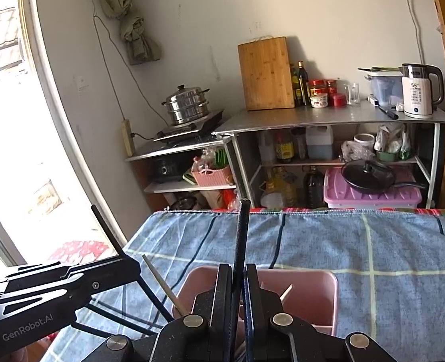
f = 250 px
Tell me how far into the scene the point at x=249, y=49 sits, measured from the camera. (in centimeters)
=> ~135.8 centimeters
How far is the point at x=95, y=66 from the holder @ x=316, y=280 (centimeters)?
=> ~161.4 centimeters
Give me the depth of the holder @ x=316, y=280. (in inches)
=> ~7.9 inches
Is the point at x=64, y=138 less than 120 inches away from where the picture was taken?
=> Yes
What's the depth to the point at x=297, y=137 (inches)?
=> ~56.3 inches
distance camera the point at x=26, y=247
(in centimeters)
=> ~245.0 centimeters
